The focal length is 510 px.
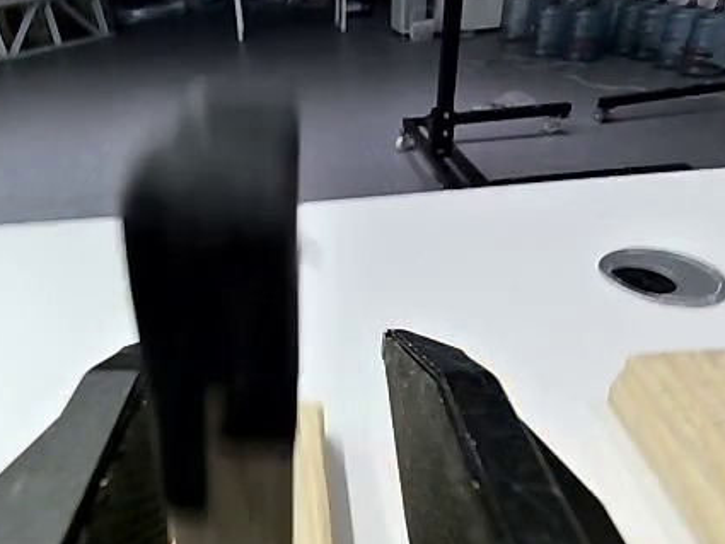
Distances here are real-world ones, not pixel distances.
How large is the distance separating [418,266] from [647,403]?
0.145 m

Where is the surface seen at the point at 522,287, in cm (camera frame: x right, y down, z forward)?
(8.6, 0.9, 29.3)

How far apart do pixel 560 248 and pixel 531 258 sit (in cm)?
2.2

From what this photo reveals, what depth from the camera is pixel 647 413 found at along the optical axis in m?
0.190

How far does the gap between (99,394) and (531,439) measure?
0.188ft

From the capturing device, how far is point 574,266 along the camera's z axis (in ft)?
1.017

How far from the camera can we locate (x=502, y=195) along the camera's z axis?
0.392m

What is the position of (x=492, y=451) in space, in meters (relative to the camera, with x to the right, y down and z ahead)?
(0.016, 0.022, 0.064)

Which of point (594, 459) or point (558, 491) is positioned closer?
point (558, 491)

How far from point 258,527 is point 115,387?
2.8 centimetres

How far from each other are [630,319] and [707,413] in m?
0.090

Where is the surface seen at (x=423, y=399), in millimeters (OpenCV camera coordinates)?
(9, 20, 79)

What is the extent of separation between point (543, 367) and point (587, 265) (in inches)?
3.89

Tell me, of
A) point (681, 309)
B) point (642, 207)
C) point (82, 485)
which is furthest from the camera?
point (642, 207)

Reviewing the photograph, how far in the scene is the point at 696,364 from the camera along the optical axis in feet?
0.664

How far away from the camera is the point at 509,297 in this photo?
0.285m

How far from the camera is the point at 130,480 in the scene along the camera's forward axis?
6.2 cm

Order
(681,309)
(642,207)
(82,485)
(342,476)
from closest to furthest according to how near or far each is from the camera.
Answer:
1. (82,485)
2. (342,476)
3. (681,309)
4. (642,207)

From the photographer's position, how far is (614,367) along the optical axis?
23.8 centimetres

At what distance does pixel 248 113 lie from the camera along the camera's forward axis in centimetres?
5.3

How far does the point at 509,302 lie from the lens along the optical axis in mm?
282

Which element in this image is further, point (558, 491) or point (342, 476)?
point (342, 476)
